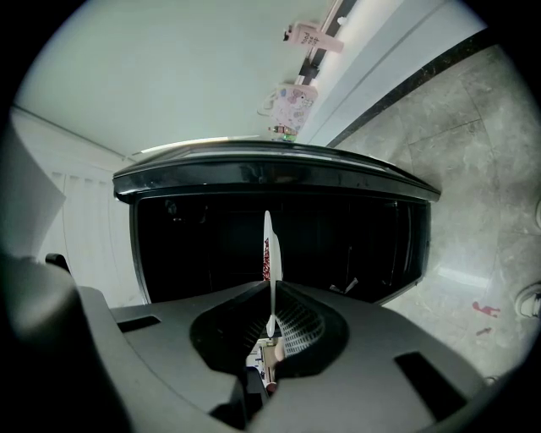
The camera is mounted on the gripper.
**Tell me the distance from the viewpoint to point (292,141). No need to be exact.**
43 in or so.

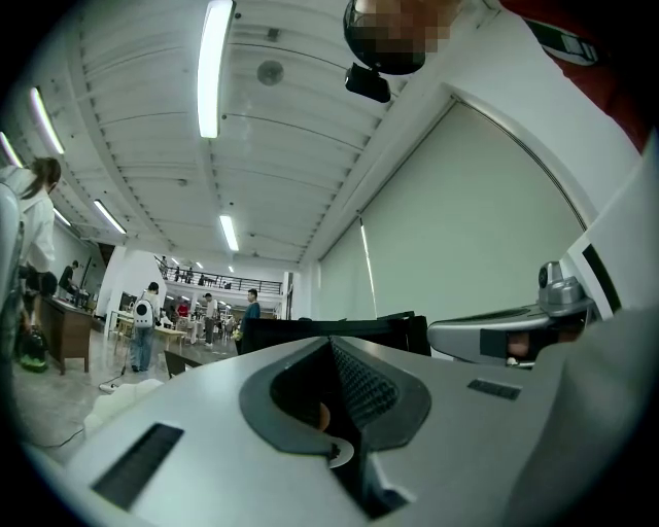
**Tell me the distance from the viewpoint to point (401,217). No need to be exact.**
63 in or so.

